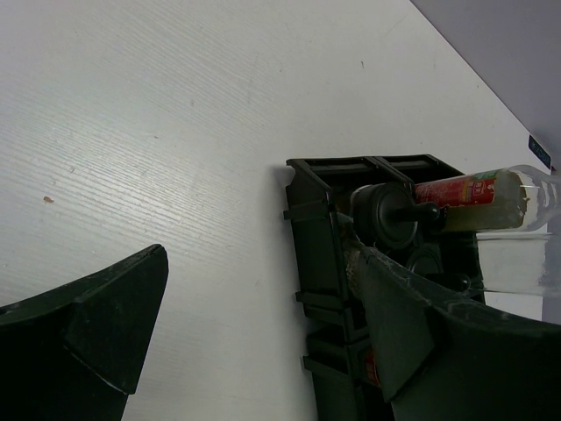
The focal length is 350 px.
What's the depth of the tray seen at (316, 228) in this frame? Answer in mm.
332 mm
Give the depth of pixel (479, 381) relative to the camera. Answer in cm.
6.2 cm
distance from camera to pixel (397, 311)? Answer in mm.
102 mm
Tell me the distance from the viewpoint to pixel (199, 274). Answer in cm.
32.1 cm
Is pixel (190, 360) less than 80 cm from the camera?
yes
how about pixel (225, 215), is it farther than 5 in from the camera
yes
